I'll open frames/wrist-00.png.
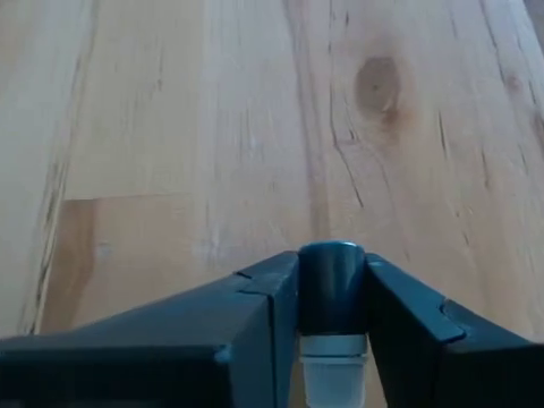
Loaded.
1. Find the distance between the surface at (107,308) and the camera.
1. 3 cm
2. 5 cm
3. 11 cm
3. 11 cm
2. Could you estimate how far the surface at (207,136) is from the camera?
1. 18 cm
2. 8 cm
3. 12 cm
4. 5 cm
3. 12 cm
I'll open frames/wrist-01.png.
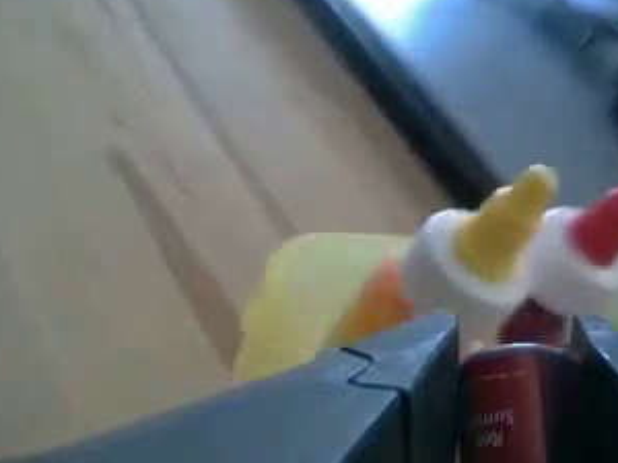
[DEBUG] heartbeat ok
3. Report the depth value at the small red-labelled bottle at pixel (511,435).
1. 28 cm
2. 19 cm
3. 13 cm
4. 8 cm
4. 8 cm
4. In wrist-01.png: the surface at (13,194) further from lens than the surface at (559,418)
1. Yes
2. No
1. Yes
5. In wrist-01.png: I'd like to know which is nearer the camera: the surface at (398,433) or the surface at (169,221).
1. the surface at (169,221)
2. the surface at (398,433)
2. the surface at (398,433)
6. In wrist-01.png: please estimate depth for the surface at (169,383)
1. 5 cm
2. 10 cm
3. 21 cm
3. 21 cm
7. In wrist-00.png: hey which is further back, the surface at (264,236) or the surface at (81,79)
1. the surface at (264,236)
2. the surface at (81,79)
2. the surface at (81,79)
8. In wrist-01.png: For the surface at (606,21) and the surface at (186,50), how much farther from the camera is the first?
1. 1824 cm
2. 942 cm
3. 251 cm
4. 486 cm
3. 251 cm
